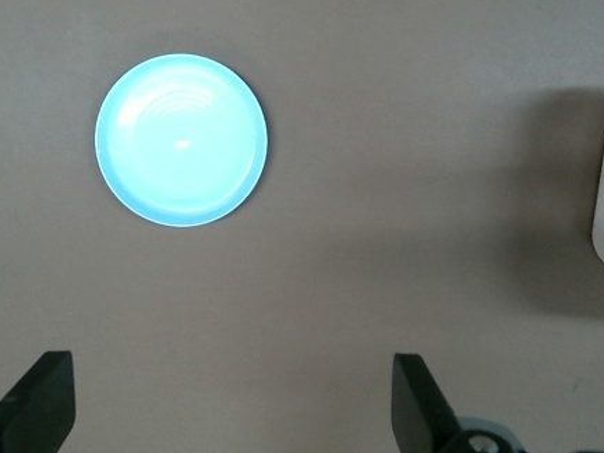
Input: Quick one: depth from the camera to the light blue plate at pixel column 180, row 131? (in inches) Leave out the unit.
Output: 23.3
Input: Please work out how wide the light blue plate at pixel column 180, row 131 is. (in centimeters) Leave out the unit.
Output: 18.6
